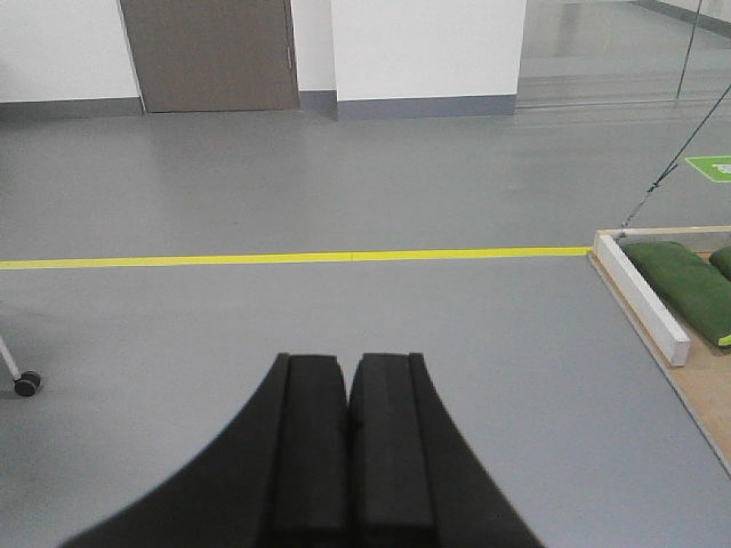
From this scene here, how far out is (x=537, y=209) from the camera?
206.8 cm

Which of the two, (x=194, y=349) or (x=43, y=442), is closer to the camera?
(x=43, y=442)

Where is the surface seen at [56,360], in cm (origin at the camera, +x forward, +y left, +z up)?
(147.8, 77.0, -29.3)

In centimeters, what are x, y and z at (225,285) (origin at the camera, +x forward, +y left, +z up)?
(173.7, 39.1, -11.8)

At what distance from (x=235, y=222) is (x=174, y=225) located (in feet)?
0.751

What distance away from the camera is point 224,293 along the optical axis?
1.700 meters

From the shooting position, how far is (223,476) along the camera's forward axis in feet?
0.310

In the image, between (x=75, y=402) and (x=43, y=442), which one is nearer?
(x=43, y=442)

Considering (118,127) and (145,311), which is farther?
(118,127)

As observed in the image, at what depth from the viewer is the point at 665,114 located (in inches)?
112.19

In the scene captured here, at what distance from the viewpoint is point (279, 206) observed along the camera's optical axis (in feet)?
7.245

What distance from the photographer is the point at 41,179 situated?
2.564m

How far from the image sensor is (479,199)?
2.167 meters

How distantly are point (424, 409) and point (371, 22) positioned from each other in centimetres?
295.3

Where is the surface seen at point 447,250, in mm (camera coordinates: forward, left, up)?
(1850, -310, -9)

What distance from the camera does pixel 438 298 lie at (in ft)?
5.341

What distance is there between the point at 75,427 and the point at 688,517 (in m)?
1.252

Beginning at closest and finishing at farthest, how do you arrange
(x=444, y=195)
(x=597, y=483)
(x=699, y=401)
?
(x=597, y=483), (x=699, y=401), (x=444, y=195)

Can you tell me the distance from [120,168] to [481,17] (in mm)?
1881

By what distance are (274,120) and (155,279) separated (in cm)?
156.5

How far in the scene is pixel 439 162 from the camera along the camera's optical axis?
2.494m

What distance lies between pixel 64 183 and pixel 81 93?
1033 millimetres

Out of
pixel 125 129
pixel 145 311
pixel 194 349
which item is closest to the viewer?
pixel 194 349
